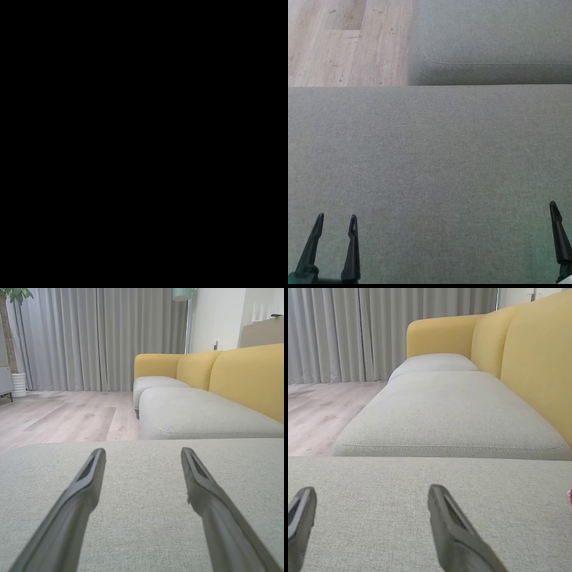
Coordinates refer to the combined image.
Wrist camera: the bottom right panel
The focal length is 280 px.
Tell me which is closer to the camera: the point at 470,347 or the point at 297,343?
the point at 470,347

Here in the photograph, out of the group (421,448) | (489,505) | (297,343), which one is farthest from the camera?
(297,343)

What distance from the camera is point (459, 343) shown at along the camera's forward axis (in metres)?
2.80

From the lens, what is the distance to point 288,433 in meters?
1.74

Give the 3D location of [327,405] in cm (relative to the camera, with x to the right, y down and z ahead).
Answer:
(-92.6, -22.9, 245.8)

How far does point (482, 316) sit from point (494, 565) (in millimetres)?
2886

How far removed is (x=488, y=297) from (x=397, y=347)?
3.696ft

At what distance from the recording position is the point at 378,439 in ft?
2.13

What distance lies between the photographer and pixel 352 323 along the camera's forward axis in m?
3.59

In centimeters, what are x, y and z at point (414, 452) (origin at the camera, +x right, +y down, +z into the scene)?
(-3.6, 4.9, 62.9)

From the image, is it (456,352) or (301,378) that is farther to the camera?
(301,378)

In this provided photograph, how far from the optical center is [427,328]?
2829 millimetres

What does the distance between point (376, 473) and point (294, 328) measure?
388.9 centimetres

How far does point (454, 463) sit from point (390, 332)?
11.300ft

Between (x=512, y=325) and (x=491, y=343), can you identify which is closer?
(x=512, y=325)

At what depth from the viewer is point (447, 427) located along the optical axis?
2.248ft

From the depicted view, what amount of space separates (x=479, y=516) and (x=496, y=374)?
148.5cm

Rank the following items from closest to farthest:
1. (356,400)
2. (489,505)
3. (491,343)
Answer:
(489,505)
(491,343)
(356,400)

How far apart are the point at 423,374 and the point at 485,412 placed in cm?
74.5

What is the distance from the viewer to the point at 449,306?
3.54m

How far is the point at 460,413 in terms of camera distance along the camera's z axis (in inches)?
29.87

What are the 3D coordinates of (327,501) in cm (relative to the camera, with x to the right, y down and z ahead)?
(-12.0, 8.4, 30.7)

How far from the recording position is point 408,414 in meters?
0.76
